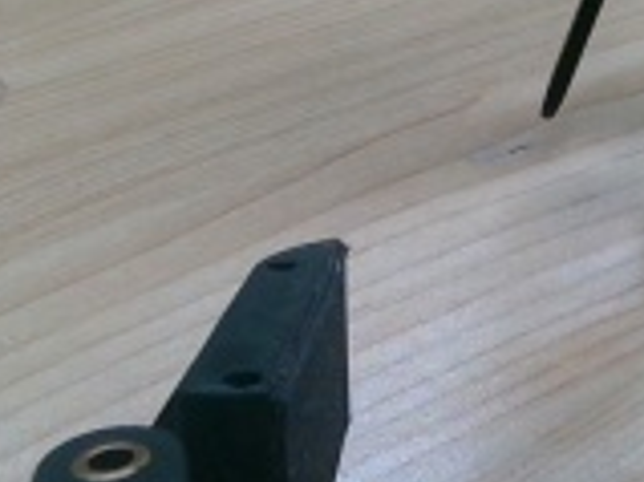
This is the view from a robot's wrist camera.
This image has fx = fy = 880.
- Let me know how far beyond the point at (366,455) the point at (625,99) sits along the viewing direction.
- 72 mm
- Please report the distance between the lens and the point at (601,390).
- 157 mm
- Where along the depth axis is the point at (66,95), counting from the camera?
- 221 mm
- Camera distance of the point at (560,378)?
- 159 mm
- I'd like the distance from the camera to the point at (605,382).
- 158 mm
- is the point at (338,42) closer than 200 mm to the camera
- Nope
